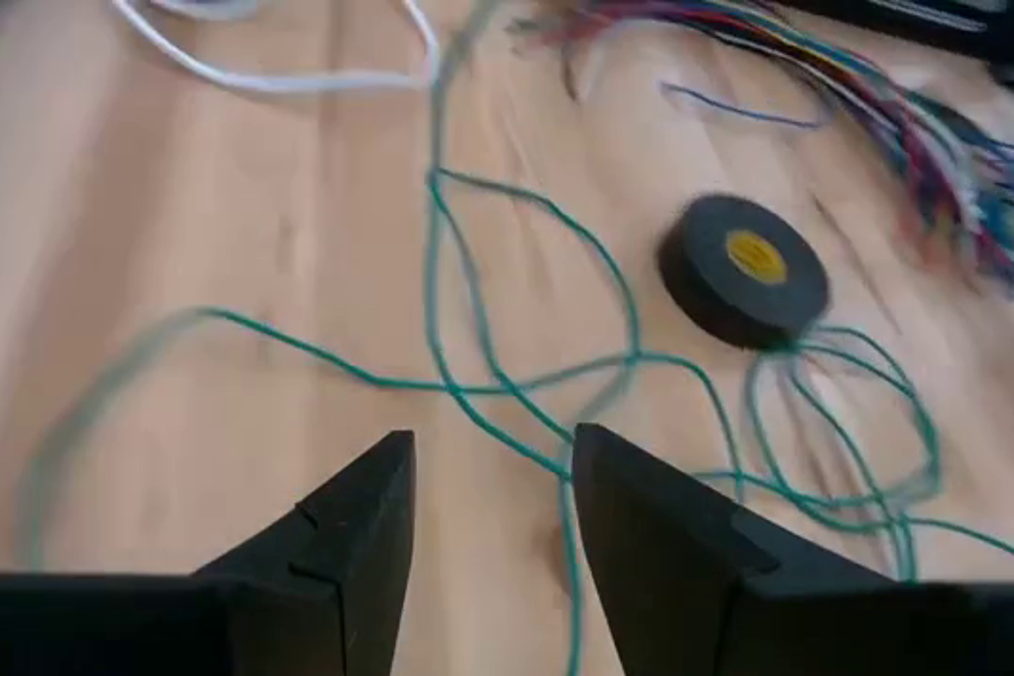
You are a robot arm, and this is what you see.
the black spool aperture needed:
7.1 centimeters.
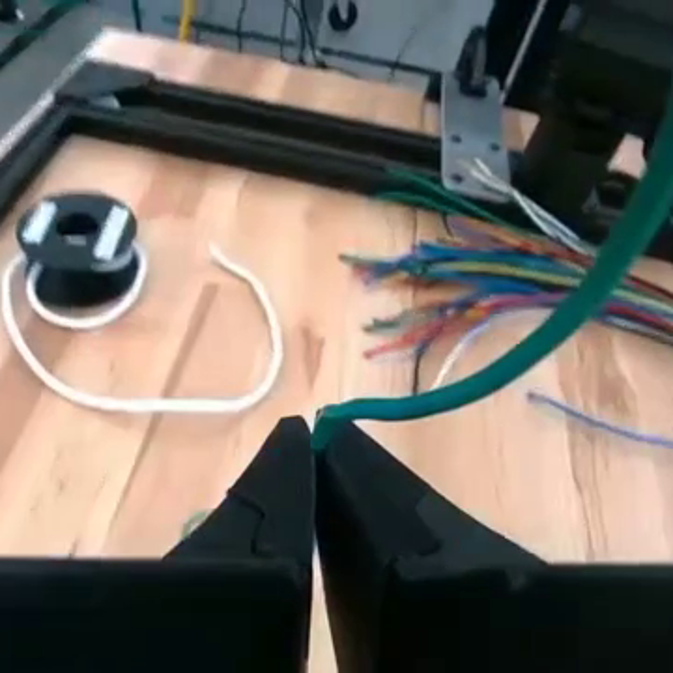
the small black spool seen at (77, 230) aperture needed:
5.9 centimeters.
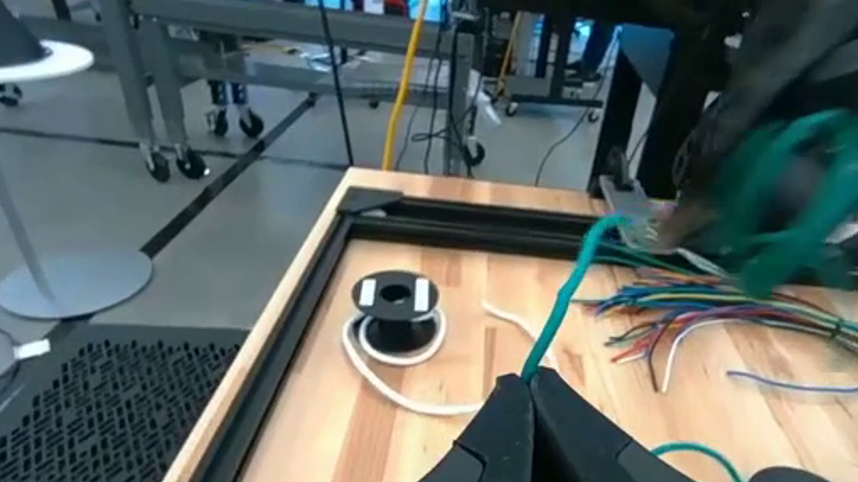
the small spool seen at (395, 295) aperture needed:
5.3 centimeters.
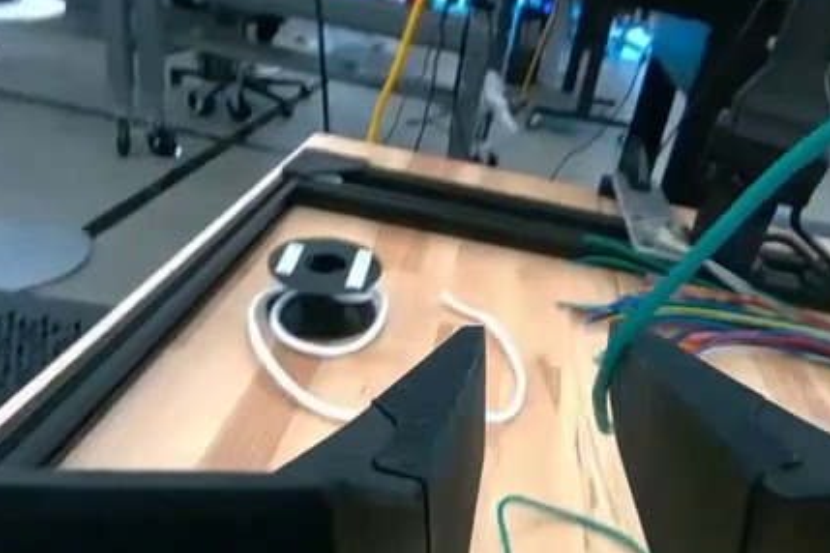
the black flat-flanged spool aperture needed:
4.8 centimeters.
